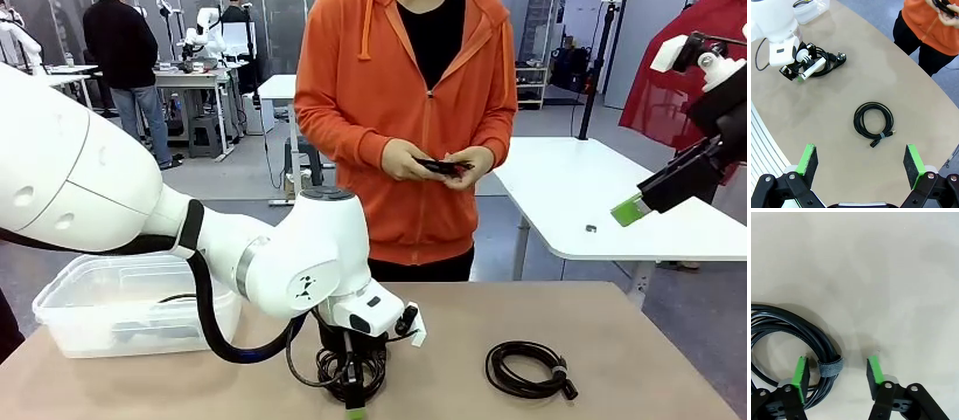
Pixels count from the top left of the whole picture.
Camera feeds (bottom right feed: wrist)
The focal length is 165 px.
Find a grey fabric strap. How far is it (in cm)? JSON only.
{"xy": [829, 367], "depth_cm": 13.7}
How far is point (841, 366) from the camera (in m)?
0.14
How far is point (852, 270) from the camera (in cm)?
13.1
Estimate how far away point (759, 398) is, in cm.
9.0
